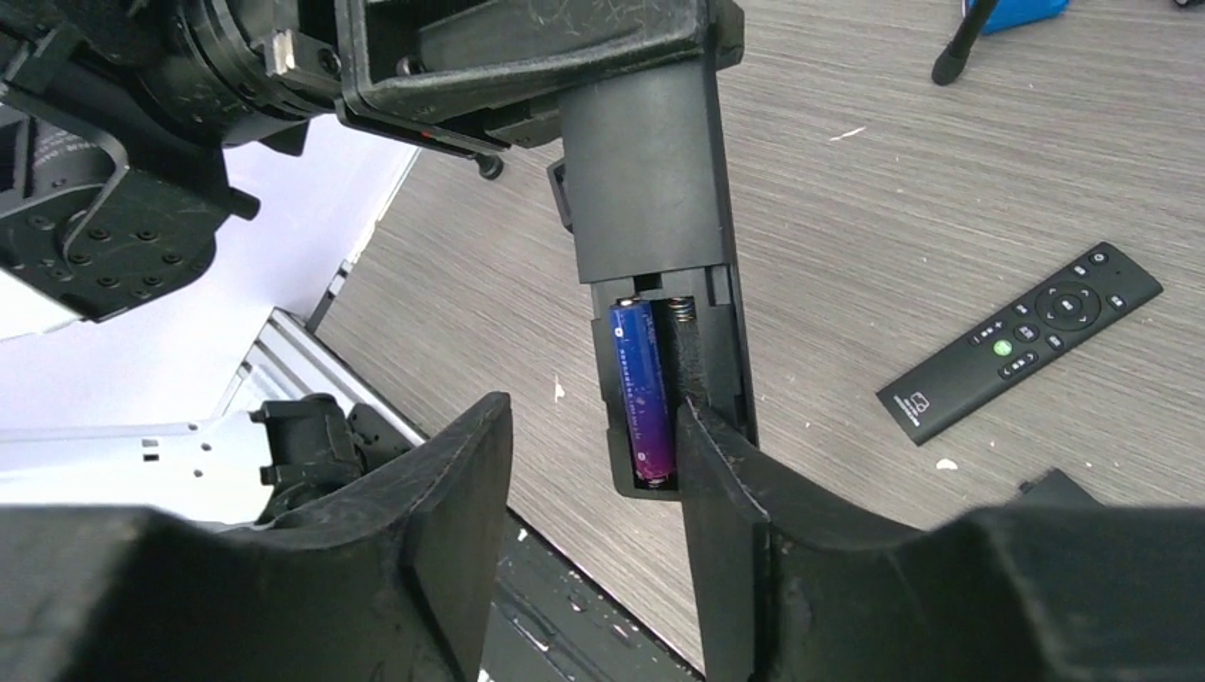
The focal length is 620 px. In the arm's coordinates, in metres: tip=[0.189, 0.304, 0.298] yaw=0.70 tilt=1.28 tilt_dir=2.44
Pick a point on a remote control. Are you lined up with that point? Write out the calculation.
Remote control: pixel (1090, 294)
Going straight down, the gripper lands at: (593, 412)
Offset right in the image ≈ 0.160 m
Offset up in the image ≈ 0.107 m
Image right, in the arm's axes = (cos(yaw), sin(yaw)) = (cos(0.70), sin(0.70)) = (0.765, 0.644)
Image up, in the arm's axes = (-sin(yaw), cos(yaw)) = (-0.644, 0.765)
Move = offset right × image right + offset up × image up = 0.160 × (0.765, 0.644) + 0.107 × (-0.644, 0.765) = (0.053, 0.185) m
Goal = tip + move = (0.189, 0.304) + (0.053, 0.185) = (0.242, 0.489) m
Distance to move = √(0.053² + 0.185²) = 0.192 m
Lined up (within 0.02 m)? 0.192 ≥ 0.02, so no
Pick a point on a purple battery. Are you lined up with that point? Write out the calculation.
Purple battery: pixel (634, 334)
Going straight down, the gripper lands at: (593, 412)
Offset right in the image ≈ 0.016 m
Offset up in the image ≈ 0.014 m
Image right, in the arm's axes = (cos(yaw), sin(yaw)) = (cos(0.70), sin(0.70)) = (0.765, 0.644)
Image up, in the arm's axes = (-sin(yaw), cos(yaw)) = (-0.644, 0.765)
Move = offset right × image right + offset up × image up = 0.016 × (0.765, 0.644) + 0.014 × (-0.644, 0.765) = (0.003, 0.021) m
Goal = tip + move = (0.189, 0.304) + (0.003, 0.021) = (0.192, 0.325) m
Distance to move = √(0.003² + 0.021²) = 0.021 m
Lined up (within 0.02 m)? 0.021 ≥ 0.02, so no
